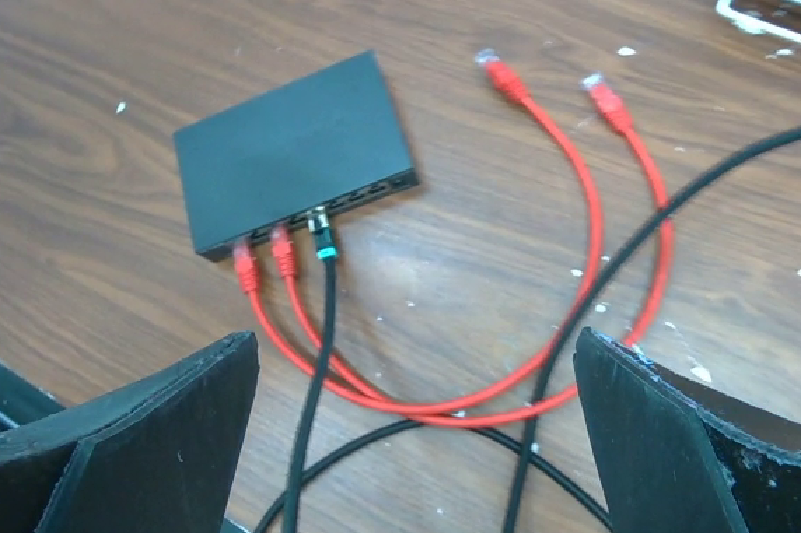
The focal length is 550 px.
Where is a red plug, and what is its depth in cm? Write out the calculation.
Location: (608, 101)
Edges: (586, 77), (630, 130)
Size in the image = sqrt((630 - 586)^2 + (130 - 77)^2) = 69 px
True size: about 4.7 cm
Distance from the camera = focal length * true size / size in the image = 550 * 4.7 / 69 = 37.5 cm
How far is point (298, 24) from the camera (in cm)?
43.3
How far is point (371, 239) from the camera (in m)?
0.372
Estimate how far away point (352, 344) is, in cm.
35.5
